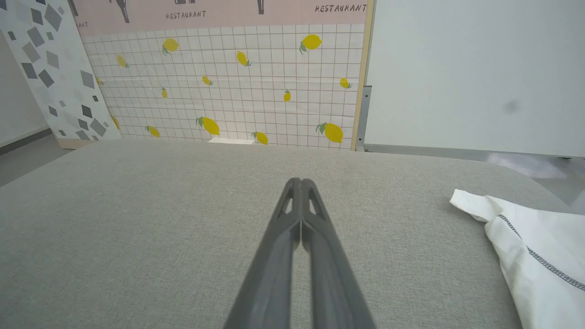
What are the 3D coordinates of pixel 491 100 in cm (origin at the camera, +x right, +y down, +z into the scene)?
(84.7, -27.3, 92.4)

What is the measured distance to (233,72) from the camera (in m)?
0.94

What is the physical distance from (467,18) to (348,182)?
0.91 m

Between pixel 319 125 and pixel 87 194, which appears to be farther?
pixel 319 125

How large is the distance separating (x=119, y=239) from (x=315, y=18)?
33.21 inches

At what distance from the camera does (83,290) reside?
0.23m

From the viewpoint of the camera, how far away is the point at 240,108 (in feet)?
3.32

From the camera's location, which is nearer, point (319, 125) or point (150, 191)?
point (150, 191)

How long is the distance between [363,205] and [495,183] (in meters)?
0.25

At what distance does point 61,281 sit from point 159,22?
1.00 m

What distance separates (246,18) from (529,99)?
1197mm

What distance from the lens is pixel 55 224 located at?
0.31 m

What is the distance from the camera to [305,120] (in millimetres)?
973

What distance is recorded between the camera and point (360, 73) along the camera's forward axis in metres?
0.84

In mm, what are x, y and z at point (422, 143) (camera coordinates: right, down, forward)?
(629, -101, 1081)

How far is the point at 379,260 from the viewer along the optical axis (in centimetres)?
24.7

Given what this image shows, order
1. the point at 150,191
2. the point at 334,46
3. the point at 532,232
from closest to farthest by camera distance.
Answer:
the point at 532,232
the point at 150,191
the point at 334,46

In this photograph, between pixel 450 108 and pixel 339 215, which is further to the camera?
pixel 450 108

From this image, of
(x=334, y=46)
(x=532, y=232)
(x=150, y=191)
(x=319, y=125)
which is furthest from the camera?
(x=319, y=125)

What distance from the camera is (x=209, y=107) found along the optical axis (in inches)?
40.98

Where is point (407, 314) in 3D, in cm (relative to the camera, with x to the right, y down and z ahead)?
(10.6, 13.8, 20.2)

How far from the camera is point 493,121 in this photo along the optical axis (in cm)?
96.4

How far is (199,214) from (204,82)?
837 millimetres
